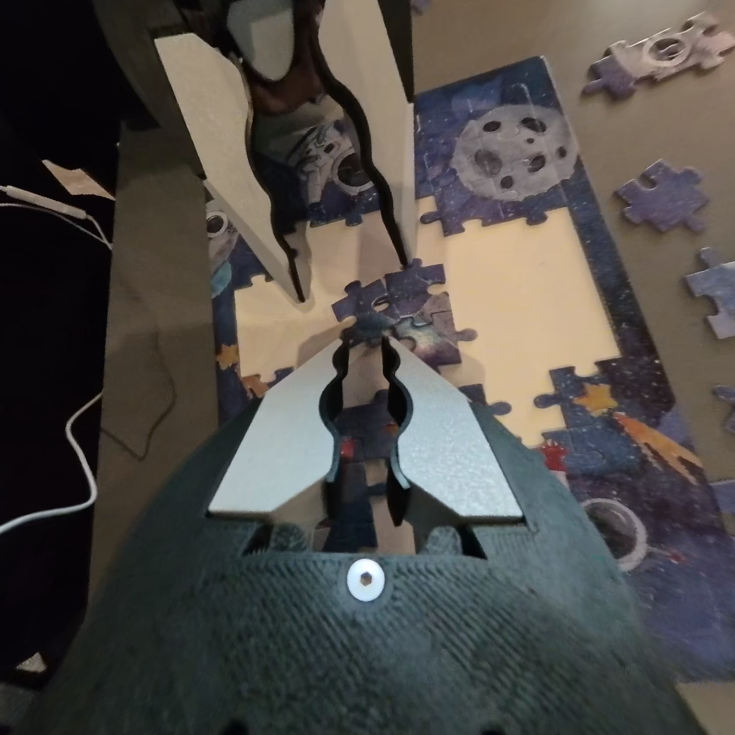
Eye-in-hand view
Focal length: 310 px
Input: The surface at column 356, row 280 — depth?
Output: 172mm
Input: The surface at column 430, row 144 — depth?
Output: 180mm
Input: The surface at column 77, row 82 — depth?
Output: 203mm
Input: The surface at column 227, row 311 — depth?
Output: 183mm
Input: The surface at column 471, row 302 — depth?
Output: 159mm
